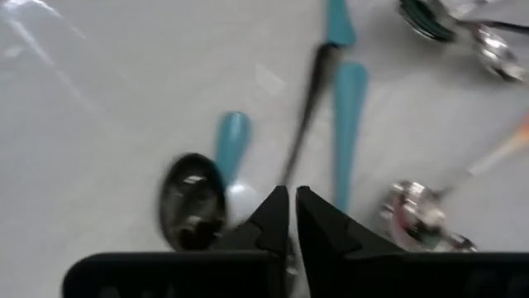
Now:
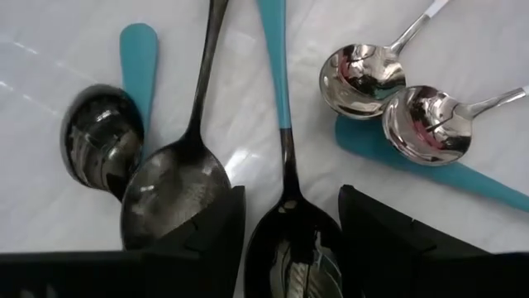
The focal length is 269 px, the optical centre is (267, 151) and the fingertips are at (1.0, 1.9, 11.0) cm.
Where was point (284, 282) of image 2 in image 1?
out of view
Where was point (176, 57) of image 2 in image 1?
[262, 146]
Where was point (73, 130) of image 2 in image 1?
[170, 186]
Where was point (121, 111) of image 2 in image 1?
[209, 178]
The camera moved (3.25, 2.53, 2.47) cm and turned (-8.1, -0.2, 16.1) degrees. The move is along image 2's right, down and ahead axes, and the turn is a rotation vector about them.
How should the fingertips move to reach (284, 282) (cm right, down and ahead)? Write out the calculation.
Match in image 1: out of view, so can't triangulate
Depth ≈ 9.1 cm
Right of the camera = (x - centre x) * depth / focal length = (284 - 267) * 9.1 / 269 = 0.6 cm
Down from the camera = (y - centre y) * depth / focal length = (282 - 151) * 9.1 / 269 = 4.4 cm
Offset = (right, down, depth) - fingertips = (0.6, 4.4, 9.1) - (1.0, 1.9, 11.0) = (-0.4, 2.5, -1.9) cm
Between the fingers? maybe
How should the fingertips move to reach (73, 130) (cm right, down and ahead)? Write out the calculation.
Match in image 1: (170, 186)
Lens distortion: small
Corrected for the turn = (170, 186) rotated by (8.1, 0.2, -16.1) degrees = (181, 173)
Disparity in x = 181 - 73 = 108 px
Pixels from centre = 181 - 267 = -86 px
Depth = (focal length * move right - pixels from centre * move ahead) / disparity = (269 * 3.25 - (-86) * 2.47) / 108 = (874.25 - (-212.42)) / 108 = 1086.67 / 108 = 10.1 cm
Right of the camera = (x - centre x) * depth / focal length = (73 - 267) * 10.1 / 269 = -7.3 cm
Down from the camera = (y - centre y) * depth / focal length = (130 - 151) * 10.1 / 269 = -0.8 cm
Offset = (right, down, depth) - fingertips = (-7.3, -0.8, 10.1) - (1.0, 1.9, 11.0) = (-8.3, -2.7, -0.9) cm
Between the fingers? no
